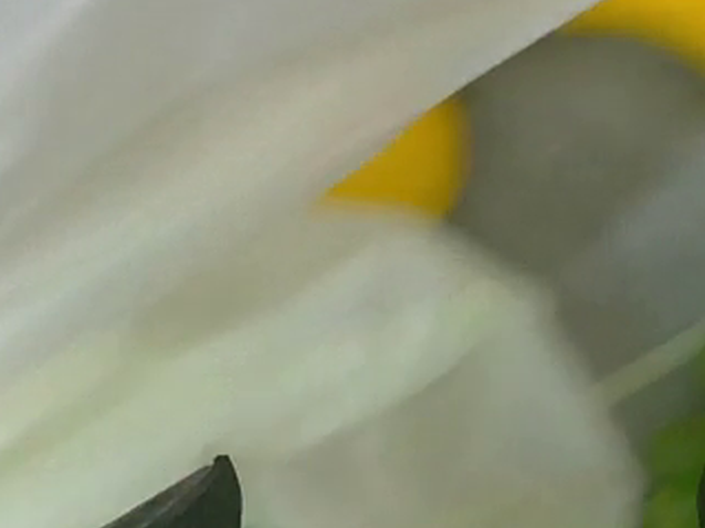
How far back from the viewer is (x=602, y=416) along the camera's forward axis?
24.8 cm

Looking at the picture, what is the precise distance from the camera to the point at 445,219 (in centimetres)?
25.7

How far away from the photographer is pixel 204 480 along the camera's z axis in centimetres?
13.8

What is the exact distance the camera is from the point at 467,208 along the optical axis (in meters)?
0.258

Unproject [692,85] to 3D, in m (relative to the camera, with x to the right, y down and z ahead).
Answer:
(0.099, -0.052, 0.246)

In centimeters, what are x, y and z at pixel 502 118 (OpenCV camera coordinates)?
(4.4, -4.3, 25.6)

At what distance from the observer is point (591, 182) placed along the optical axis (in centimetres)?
25.2

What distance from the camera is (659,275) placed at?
247mm

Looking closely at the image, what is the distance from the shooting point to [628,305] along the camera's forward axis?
24.9cm

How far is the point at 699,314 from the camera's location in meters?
0.245

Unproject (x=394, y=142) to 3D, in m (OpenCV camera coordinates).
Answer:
(0.012, -0.033, 0.246)

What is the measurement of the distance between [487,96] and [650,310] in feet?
0.260

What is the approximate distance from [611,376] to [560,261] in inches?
1.48

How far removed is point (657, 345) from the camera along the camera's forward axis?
0.247m

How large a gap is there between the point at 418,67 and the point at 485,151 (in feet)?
0.100
